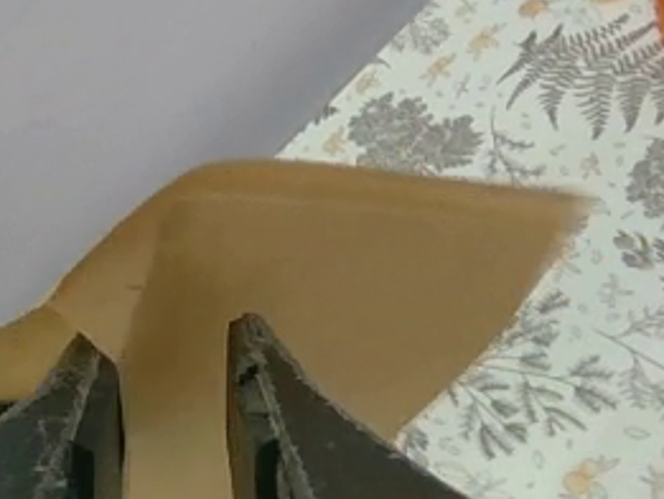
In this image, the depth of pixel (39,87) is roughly 71.6 cm.
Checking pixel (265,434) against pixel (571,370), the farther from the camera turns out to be pixel (571,370).
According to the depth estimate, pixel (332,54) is 85.8 cm from the camera.
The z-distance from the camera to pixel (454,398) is 59.1 cm.
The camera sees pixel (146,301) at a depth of 15.1 cm.
